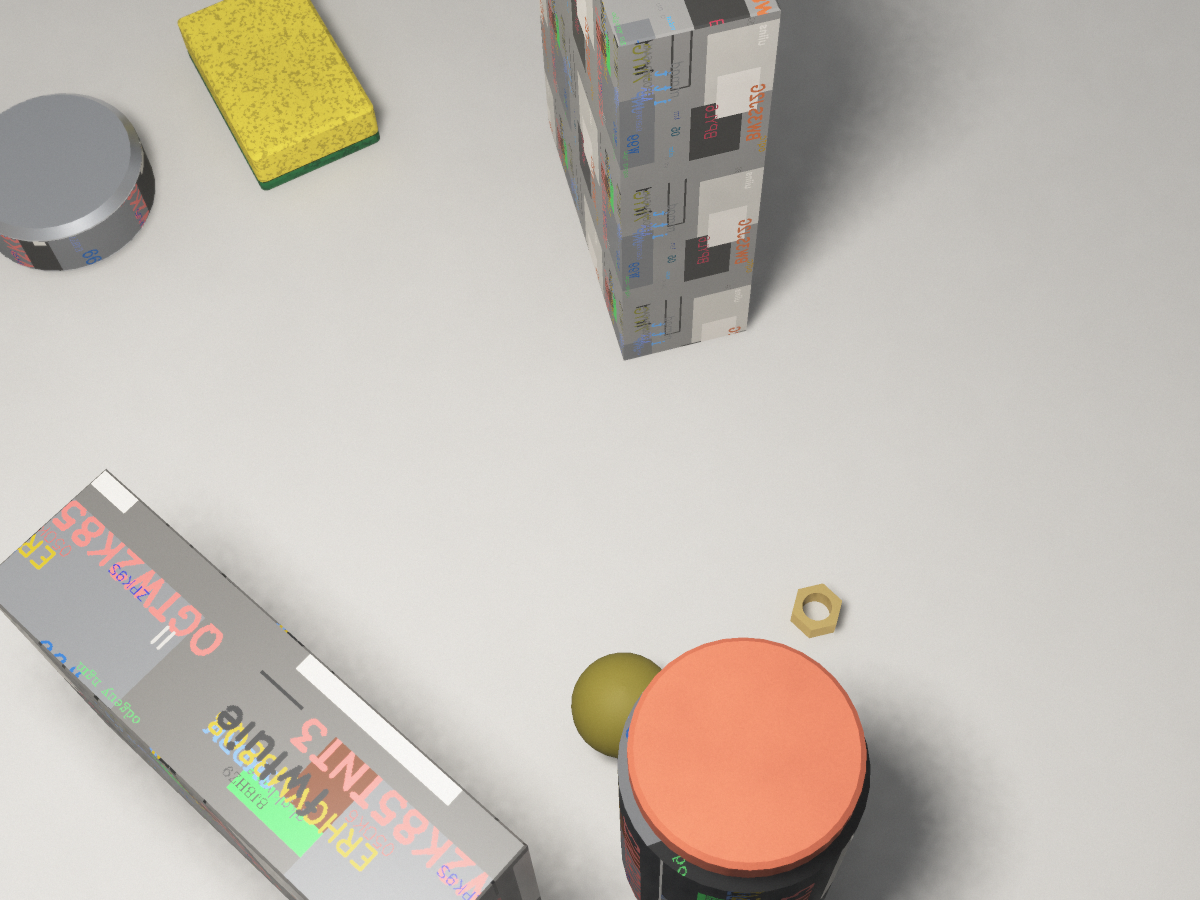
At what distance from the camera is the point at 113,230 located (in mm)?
810

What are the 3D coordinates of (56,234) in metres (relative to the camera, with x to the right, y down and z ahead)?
(-0.252, -0.100, 0.795)

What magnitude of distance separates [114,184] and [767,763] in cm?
43.2

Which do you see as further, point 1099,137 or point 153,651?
point 1099,137

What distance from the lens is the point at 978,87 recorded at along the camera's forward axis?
0.861m

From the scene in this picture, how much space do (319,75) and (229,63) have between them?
0.150ft

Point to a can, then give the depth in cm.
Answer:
(70, 182), 80.5 cm

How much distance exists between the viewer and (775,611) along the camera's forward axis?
74.0 cm

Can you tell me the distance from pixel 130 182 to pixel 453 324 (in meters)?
0.166

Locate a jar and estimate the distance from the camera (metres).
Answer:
(740, 776), 0.568 metres

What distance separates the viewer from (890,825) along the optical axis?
698mm

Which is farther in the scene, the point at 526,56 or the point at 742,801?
the point at 526,56

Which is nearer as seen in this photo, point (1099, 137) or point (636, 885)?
point (636, 885)

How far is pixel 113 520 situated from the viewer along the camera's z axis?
1.941 feet

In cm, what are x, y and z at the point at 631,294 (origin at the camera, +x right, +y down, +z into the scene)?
(1.4, -6.7, 74.4)

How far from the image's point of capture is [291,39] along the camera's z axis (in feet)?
2.784

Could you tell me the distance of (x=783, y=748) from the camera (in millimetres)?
572

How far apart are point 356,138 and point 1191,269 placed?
40.6 cm

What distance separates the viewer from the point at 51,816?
707mm
